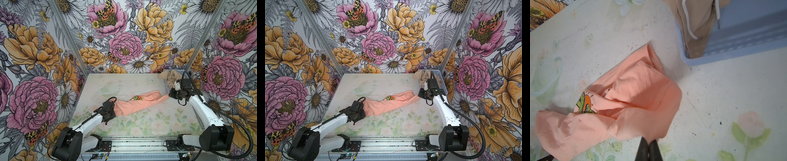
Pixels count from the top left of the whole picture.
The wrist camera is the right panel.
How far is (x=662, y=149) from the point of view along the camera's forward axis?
26.0 cm

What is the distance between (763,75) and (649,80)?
224 millimetres

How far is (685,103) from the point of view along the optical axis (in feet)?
0.83

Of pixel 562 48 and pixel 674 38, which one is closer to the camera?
pixel 674 38

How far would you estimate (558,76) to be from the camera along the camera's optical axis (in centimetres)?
38.6

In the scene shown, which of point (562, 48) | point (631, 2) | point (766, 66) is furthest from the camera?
point (562, 48)

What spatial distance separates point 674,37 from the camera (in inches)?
10.52

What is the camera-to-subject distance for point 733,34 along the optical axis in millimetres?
232

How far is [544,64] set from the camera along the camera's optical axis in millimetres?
418

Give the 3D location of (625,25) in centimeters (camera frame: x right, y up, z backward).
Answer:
(-10.1, 15.5, -30.9)

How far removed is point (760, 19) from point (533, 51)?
837 mm

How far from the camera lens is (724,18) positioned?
0.24 metres

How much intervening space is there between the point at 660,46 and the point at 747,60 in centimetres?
18.4

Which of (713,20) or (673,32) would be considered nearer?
(713,20)

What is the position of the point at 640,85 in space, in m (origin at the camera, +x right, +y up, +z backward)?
(-0.046, -0.012, -0.255)

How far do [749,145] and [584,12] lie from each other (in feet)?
1.94

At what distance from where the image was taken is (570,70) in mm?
369
